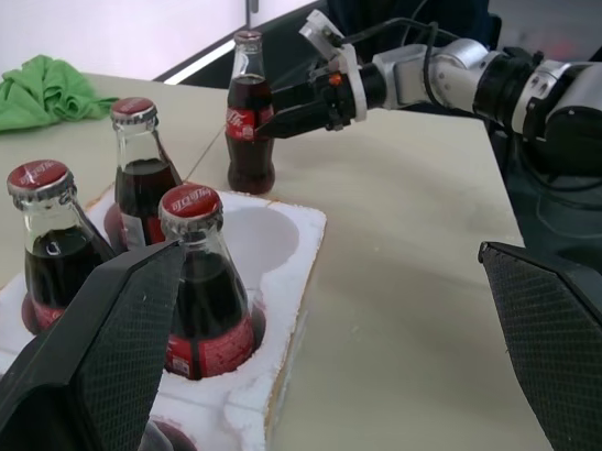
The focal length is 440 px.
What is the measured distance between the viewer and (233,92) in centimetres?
45.0

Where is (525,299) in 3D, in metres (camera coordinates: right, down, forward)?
(0.044, 0.014, 0.085)

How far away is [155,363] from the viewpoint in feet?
0.268

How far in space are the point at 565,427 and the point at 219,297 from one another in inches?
6.61

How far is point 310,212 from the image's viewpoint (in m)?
0.331

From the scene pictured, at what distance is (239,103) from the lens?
44.9cm

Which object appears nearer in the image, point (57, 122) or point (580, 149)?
point (580, 149)

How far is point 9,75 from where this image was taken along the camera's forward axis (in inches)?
25.88

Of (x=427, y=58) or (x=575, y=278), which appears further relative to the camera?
(x=427, y=58)

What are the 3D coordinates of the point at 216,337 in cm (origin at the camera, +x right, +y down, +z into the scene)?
(-4.3, 5.7, 22.3)

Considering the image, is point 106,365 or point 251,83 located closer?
point 106,365

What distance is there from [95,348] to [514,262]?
79mm

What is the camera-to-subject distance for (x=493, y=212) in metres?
0.513

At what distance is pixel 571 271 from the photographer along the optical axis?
0.076 metres

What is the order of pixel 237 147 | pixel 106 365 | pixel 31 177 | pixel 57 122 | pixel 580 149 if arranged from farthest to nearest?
pixel 57 122, pixel 237 147, pixel 580 149, pixel 31 177, pixel 106 365

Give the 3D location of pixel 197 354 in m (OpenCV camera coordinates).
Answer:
(-0.053, 0.067, 0.224)

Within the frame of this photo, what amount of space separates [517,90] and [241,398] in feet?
1.066

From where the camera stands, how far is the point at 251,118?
45.3 cm

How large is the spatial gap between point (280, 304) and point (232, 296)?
0.050 metres

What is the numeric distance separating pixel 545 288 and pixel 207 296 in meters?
0.164

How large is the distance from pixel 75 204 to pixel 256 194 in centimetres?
29.7

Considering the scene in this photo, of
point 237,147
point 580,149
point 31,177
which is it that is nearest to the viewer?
point 31,177

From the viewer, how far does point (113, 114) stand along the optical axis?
269 millimetres
